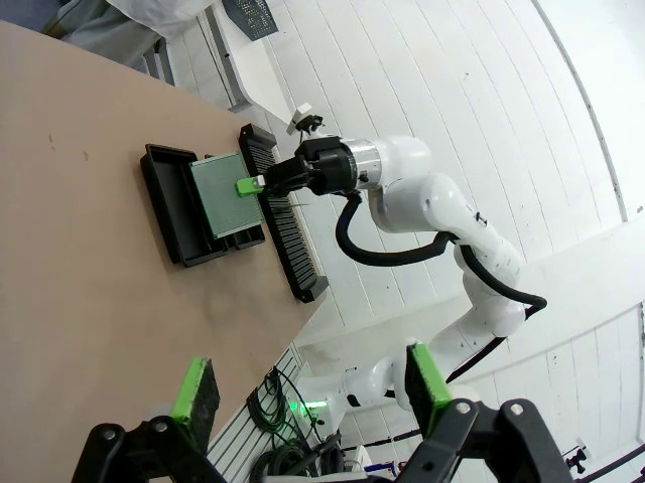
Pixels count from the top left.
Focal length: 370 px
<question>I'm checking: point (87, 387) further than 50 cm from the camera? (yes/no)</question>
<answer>No</answer>
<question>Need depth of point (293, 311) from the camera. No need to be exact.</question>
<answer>About 86 cm.</answer>
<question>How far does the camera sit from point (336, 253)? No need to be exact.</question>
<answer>213 cm or so.</answer>
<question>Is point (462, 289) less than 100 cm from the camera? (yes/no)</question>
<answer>No</answer>
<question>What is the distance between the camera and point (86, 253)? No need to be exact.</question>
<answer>It's roughly 35 cm from the lens.</answer>
